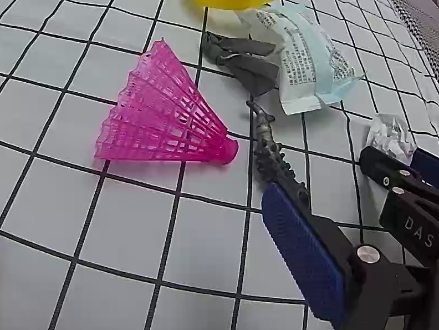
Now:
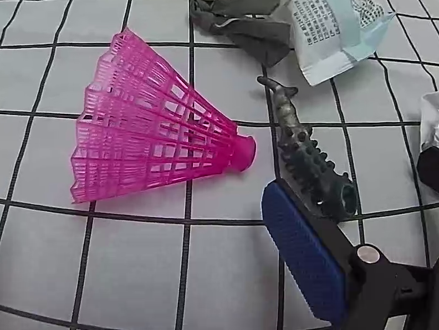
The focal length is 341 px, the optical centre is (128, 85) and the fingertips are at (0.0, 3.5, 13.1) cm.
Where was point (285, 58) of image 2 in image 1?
[270, 92]
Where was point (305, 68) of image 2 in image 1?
[284, 101]
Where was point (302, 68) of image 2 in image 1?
[282, 101]
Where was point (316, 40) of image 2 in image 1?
[297, 82]
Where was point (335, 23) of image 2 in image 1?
[313, 72]
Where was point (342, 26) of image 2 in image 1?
[318, 76]
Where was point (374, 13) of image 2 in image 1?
[346, 72]
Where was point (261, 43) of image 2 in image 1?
[253, 77]
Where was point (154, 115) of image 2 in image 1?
[173, 103]
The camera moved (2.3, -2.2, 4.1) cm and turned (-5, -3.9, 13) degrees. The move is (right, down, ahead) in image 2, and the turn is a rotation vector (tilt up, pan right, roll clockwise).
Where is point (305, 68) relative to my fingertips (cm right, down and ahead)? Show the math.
Same point in image 1: (284, 101)
Lens distortion: large, but it mostly cancels out here
Corrected for the turn = (284, 101) rotated by (5, 3.9, -13) degrees = (310, 32)
Parallax in y = 32 - 68 = -36 px
Pixels from centre = 32 - 85 = -53 px
Depth = (focal length * move down - pixels from centre * move ahead) / parallax = (341 * (-2.2) - (-53) * 4.1) / (-36) = (-750.2 - (-217.3)) / (-36) = -532.9 / (-36) = 14.8 cm
Right of the camera ~ 8.5 cm
Down from the camera ~ -0.8 cm
Offset = (right, down, depth) - fingertips = (8.5, -0.8, 14.8) - (0.0, 3.5, 13.1) = (8.5, -4.3, 1.7) cm
Between the fingers? no
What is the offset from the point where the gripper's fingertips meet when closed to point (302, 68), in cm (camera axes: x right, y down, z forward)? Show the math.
Same point in image 1: (282, 101)
Lens distortion: large, but it mostly cancels out here
Corrected for the turn = (282, 101) rotated by (5, 3.9, -13) degrees = (308, 32)
Parallax in y = 32 - 68 = -36 px
Pixels from centre = 32 - 85 = -53 px
Depth = (focal length * move down - pixels from centre * move ahead) / parallax = (341 * (-2.2) - (-53) * 4.1) / (-36) = (-750.2 - (-217.3)) / (-36) = -532.9 / (-36) = 14.8 cm
Right of the camera ~ 8.4 cm
Down from the camera ~ -0.8 cm
Offset = (right, down, depth) - fingertips = (8.4, -0.8, 14.8) - (0.0, 3.5, 13.1) = (8.4, -4.3, 1.7) cm
Between the fingers? no
